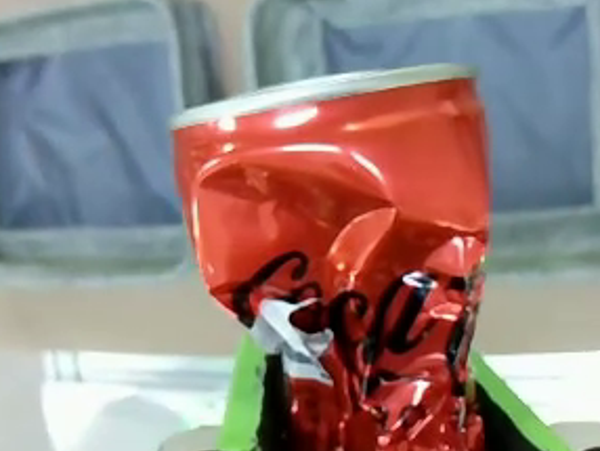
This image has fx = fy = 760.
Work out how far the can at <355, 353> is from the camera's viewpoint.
It's 122 mm away.
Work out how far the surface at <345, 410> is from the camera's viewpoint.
It's 125 mm away.
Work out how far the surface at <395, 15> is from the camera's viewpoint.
It's 569 mm away.
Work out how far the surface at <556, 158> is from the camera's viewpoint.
It's 564 mm away.
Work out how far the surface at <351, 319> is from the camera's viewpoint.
It's 120 mm away.
